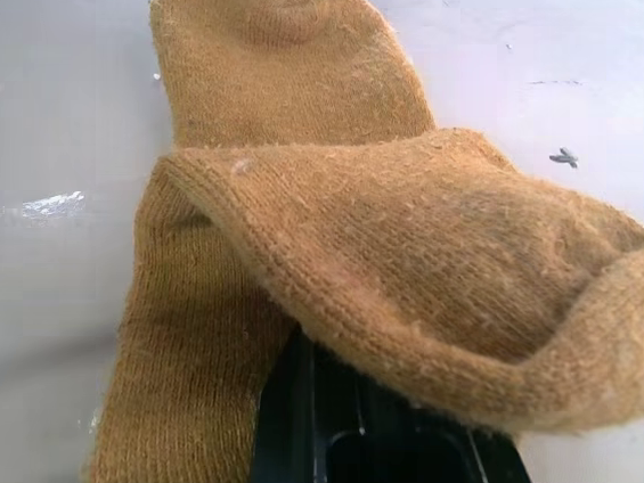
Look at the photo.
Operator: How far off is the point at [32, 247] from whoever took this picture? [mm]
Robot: 101 millimeters or so.
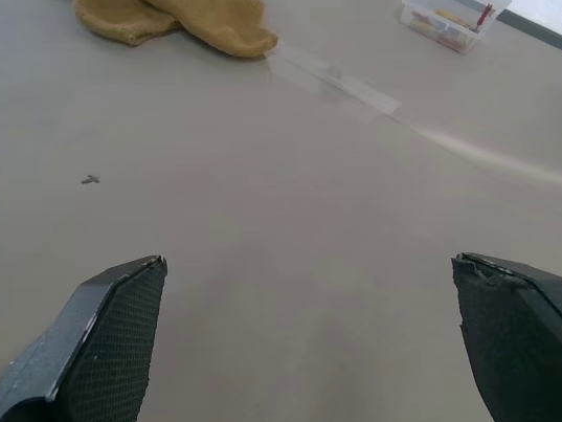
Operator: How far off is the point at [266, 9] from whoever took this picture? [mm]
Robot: 421 millimeters or so.
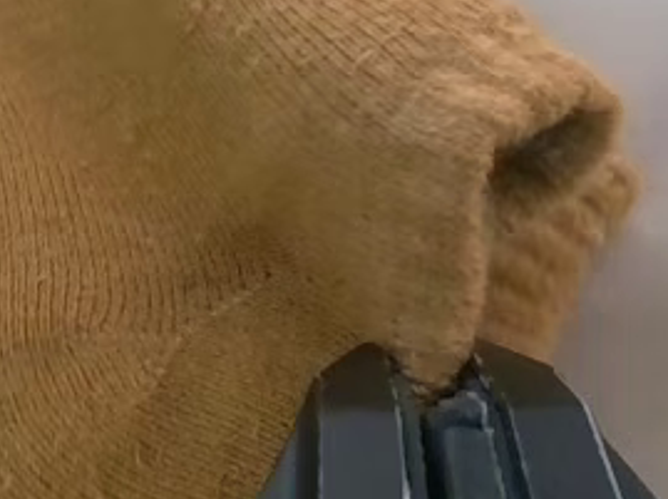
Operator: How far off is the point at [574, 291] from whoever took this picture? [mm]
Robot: 123 millimeters or so.
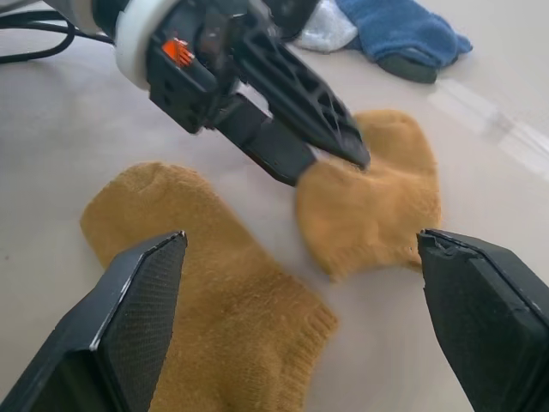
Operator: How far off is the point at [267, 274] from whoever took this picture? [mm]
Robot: 170 millimeters or so.
